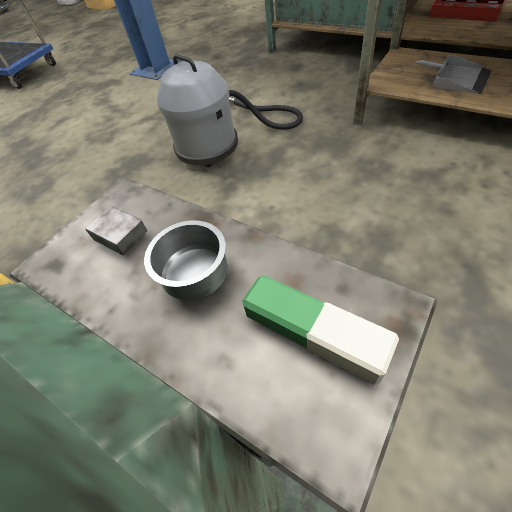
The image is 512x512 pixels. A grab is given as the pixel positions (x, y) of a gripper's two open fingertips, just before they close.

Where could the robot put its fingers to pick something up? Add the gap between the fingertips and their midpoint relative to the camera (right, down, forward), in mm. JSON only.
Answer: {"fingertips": [[97, 253], [138, 214]], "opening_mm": 63, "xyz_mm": [-154, -26, 368]}

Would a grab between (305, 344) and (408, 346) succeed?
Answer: No

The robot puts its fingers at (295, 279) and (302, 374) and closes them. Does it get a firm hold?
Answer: Yes

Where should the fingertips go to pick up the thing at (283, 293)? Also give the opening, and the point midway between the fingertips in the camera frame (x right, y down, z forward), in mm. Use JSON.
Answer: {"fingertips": [[298, 359], [328, 301]], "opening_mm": 58, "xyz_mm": [48, 61, 270]}

